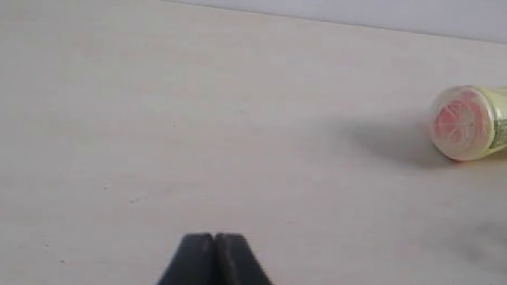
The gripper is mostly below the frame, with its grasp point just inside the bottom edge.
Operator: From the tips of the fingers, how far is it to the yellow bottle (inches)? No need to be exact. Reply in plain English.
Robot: The straight-line distance between the gripper tips and the yellow bottle is 15 inches.
